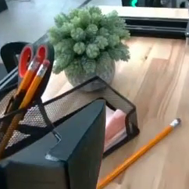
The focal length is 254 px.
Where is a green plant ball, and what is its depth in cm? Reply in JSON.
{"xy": [88, 40], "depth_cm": 40.7}
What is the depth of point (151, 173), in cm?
32.4
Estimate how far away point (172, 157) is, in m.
0.340
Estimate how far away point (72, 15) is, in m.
0.427
